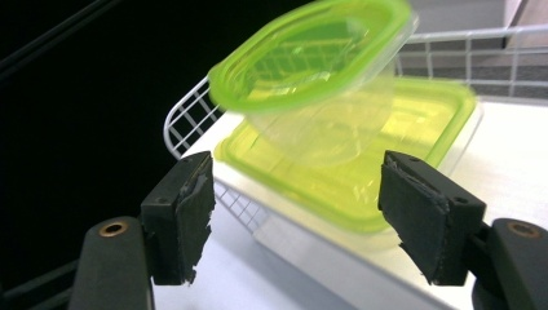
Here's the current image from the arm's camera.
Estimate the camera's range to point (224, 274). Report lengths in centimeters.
approx. 44.5cm
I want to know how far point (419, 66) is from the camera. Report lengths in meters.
approx. 1.528m
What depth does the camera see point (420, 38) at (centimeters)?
approx. 20.9cm
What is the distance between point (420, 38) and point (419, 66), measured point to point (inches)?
approx. 60.6in
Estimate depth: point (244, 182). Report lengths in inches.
approx. 10.2in
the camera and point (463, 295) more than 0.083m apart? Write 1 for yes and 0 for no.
1
